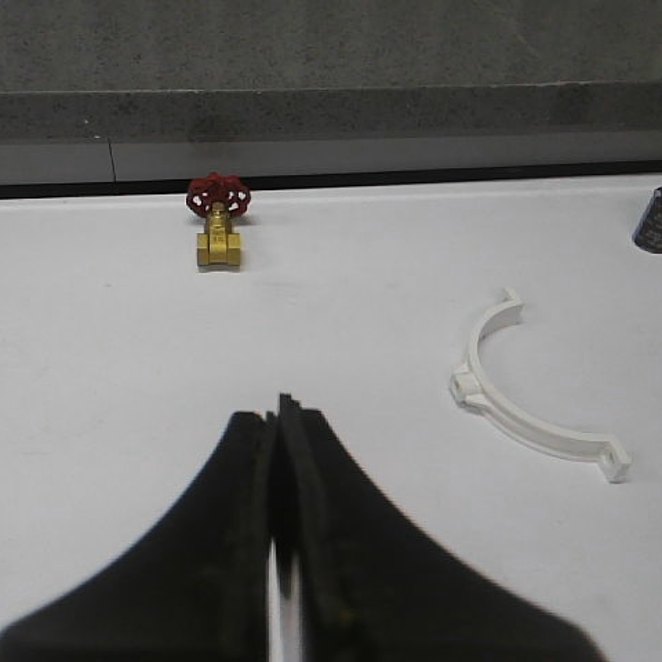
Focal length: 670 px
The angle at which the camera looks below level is 46°.
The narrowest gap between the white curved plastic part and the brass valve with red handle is 6.9 inches.
